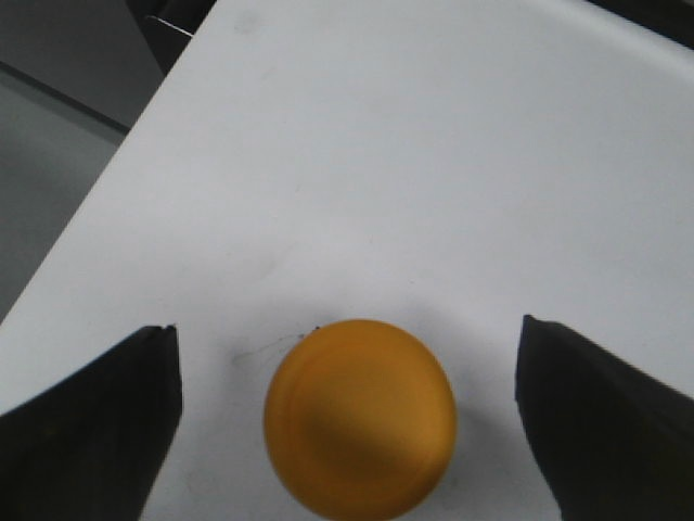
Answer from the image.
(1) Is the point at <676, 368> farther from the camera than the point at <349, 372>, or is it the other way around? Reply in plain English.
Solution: The point at <676, 368> sits farther back.
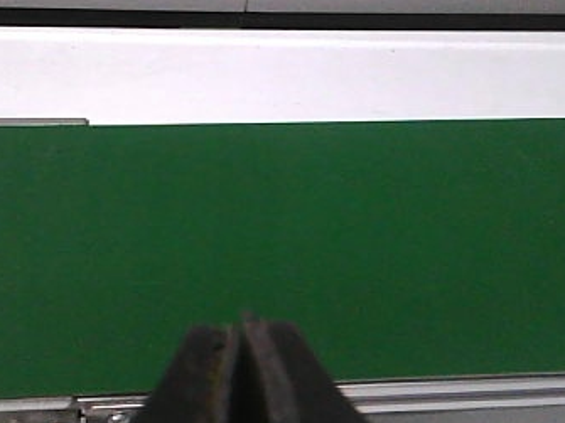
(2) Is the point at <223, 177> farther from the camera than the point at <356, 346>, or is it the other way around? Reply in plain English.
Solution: The point at <223, 177> sits farther back.
